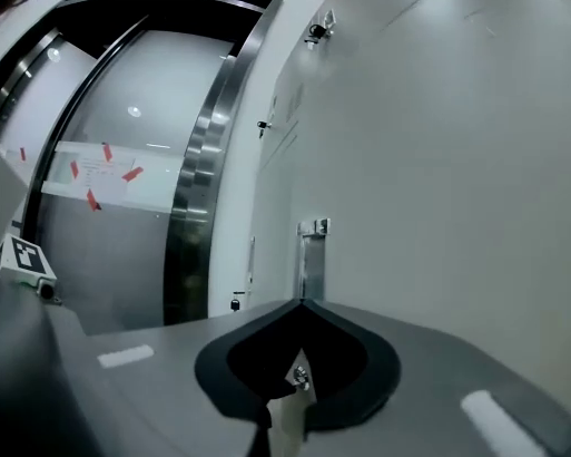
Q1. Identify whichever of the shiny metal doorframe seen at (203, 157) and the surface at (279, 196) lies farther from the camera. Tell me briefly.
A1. The shiny metal doorframe seen at (203, 157) sits farther back.

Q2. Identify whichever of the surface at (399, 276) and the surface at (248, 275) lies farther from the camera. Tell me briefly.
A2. The surface at (248, 275) sits farther back.

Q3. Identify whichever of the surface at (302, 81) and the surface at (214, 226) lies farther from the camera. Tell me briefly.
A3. The surface at (214, 226) sits farther back.

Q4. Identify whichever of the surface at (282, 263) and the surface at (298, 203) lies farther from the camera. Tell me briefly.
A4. The surface at (282, 263) sits farther back.

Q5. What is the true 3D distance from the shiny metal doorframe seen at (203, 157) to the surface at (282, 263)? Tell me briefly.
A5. I get 0.419 m.

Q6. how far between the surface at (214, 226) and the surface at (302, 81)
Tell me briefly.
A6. About 0.415 m.

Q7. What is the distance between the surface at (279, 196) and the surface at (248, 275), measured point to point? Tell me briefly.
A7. I get 0.247 m.

